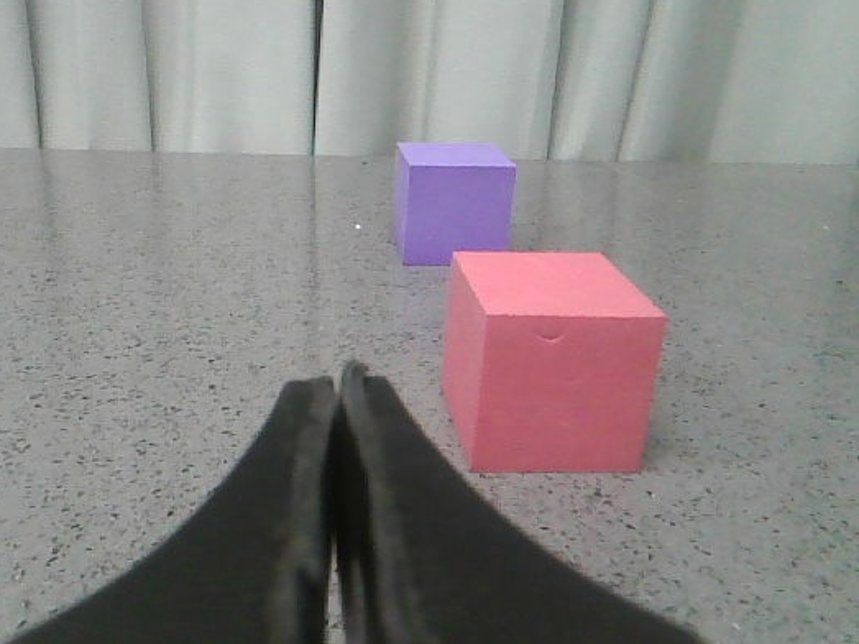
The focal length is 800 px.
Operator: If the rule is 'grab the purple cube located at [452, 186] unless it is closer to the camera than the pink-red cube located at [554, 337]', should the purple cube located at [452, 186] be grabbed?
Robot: yes
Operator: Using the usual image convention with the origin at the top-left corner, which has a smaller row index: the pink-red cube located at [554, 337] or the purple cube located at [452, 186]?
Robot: the purple cube
